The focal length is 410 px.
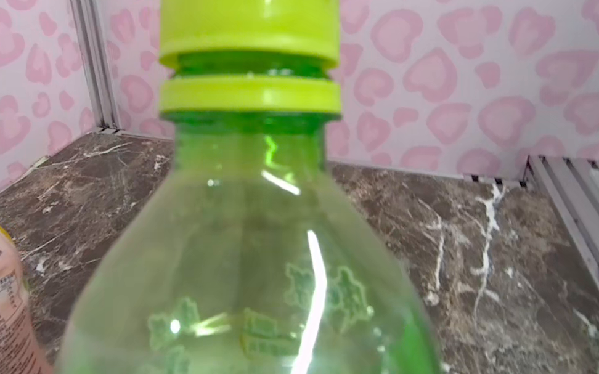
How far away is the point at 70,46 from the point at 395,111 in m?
0.563

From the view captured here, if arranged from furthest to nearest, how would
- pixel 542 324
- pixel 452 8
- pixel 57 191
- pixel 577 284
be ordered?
pixel 452 8 > pixel 57 191 > pixel 577 284 > pixel 542 324

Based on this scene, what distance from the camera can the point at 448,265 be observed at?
0.457m

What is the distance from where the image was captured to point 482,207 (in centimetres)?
54.2

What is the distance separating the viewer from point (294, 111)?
60mm

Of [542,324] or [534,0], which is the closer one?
[542,324]

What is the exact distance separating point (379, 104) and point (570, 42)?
0.252m

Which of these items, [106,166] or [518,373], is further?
[106,166]

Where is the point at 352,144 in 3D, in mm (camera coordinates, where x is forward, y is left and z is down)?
(707, -85, -69)

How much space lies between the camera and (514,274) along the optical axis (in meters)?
0.451

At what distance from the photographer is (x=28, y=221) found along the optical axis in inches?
19.18

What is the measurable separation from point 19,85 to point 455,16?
650 mm

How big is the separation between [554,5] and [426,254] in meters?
0.354

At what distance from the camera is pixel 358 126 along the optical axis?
2.263 ft

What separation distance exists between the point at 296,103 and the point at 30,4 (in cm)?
71.5

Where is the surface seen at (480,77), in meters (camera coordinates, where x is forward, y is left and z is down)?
(0.615, -0.254, -0.149)

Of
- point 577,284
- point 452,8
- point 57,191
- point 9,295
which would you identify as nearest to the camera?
point 9,295

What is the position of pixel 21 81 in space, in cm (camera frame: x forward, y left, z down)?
(58.2, 43.2, -15.3)

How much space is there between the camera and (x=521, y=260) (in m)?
0.469

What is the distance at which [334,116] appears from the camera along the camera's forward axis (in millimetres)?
68

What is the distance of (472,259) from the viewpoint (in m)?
0.466

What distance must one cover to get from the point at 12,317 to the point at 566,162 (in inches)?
26.70

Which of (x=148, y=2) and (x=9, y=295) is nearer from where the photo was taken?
(x=9, y=295)
